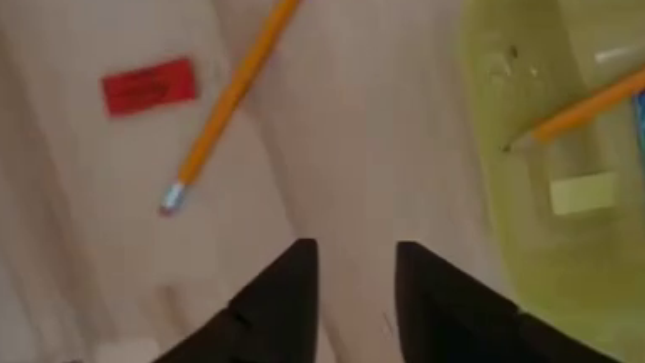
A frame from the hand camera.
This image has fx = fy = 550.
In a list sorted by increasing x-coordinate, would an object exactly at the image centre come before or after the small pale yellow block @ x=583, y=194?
before
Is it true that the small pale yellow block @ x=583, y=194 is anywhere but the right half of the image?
no
